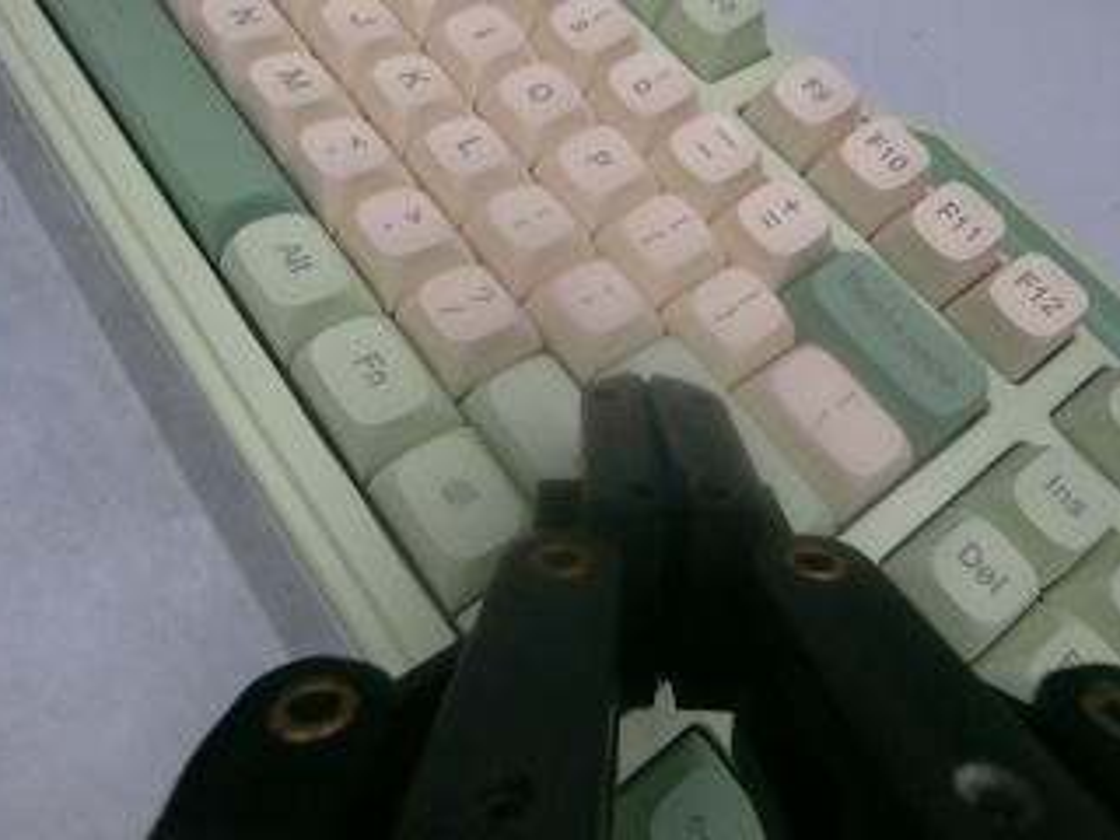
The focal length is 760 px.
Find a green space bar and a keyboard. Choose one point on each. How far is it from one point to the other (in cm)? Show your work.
Green space bar: pixel (222, 180), depth ≈ 12.4 cm
Keyboard: pixel (453, 204), depth ≈ 13.2 cm
Difference across the image ≈ 3.7 cm
Depth difference = 13.2 - 12.4 = 0.8 cm
Distance = √(difference across the image² + depth difference²) = √(3.7² + 0.8²) = 3.8 cm
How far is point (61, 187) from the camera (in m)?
0.15
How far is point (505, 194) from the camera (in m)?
0.13
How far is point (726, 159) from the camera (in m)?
0.14
